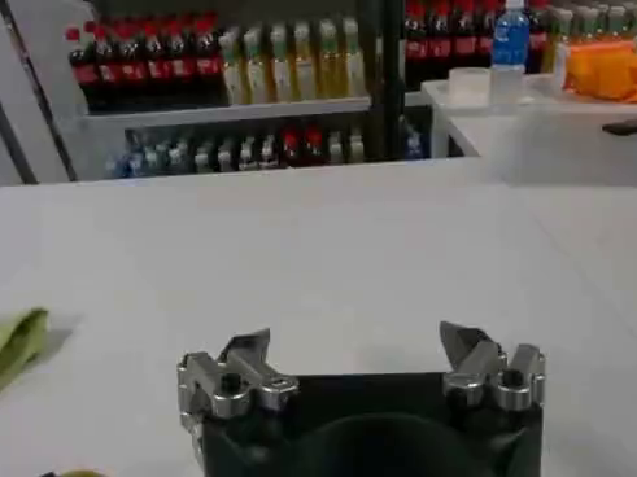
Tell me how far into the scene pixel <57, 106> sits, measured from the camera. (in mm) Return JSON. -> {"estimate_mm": 1347}
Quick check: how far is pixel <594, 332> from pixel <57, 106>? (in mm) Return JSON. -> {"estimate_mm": 1511}
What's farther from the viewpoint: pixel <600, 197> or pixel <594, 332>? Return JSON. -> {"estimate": "pixel <600, 197>"}
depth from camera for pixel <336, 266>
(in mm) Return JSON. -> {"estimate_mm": 419}
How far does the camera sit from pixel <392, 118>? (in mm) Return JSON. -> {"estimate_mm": 1231}
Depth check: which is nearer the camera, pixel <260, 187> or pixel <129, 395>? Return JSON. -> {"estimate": "pixel <129, 395>"}
